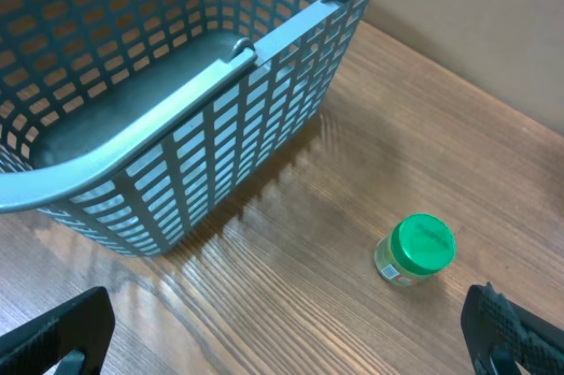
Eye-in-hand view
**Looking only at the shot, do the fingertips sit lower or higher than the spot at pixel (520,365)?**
higher

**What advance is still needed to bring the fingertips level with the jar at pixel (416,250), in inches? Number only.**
9

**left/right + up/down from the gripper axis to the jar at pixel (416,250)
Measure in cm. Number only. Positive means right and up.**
+14, -16

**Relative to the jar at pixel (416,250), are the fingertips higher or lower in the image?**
lower

